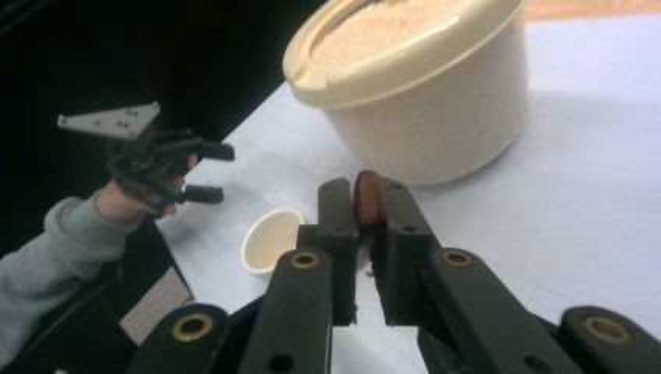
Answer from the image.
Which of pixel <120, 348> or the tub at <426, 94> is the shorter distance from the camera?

The tub at <426, 94>

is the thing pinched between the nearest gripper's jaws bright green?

no, it's brown

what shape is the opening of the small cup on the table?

round

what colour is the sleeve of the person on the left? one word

grey

